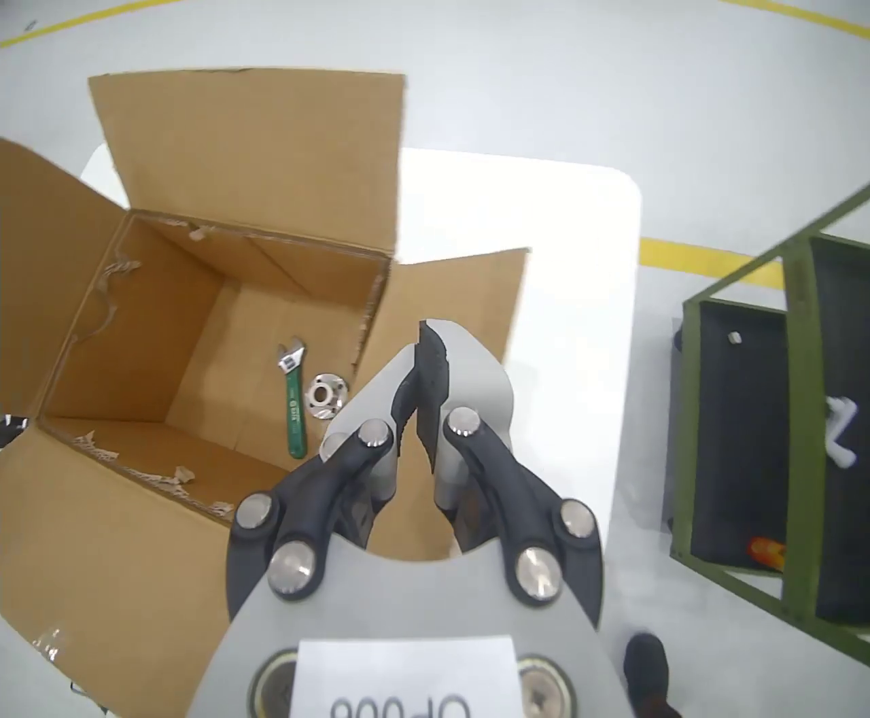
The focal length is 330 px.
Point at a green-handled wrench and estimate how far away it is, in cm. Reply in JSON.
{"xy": [293, 401], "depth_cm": 40.7}
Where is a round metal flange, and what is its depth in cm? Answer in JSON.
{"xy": [323, 396], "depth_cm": 41.1}
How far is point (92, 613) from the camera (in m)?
0.207
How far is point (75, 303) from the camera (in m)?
0.304
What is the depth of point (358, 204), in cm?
25.1
